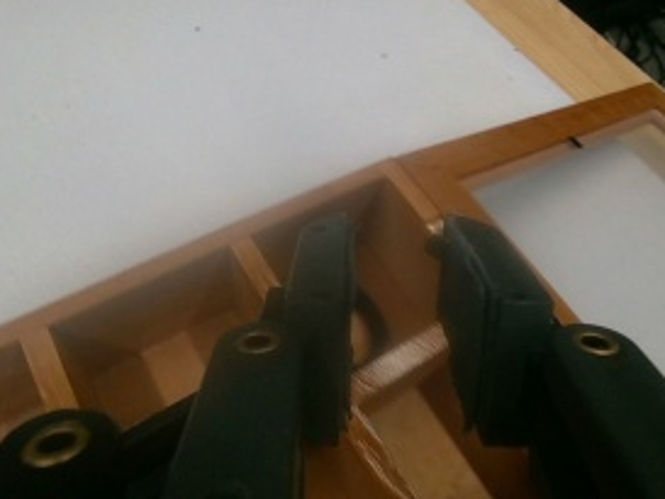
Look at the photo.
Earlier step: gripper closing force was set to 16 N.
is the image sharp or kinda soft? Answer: soft, a bit blurry
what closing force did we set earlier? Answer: 16 N
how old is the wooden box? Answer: can't tell from a photo
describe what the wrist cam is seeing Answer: Two dark gripper fingers are over a brown wooden box with compartments, which sits on a white surface.
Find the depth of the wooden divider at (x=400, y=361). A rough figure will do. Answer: The depth is 6 inches.
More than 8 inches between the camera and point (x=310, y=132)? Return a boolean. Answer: true
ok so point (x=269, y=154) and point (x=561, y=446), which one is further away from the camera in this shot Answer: That's point (x=269, y=154).
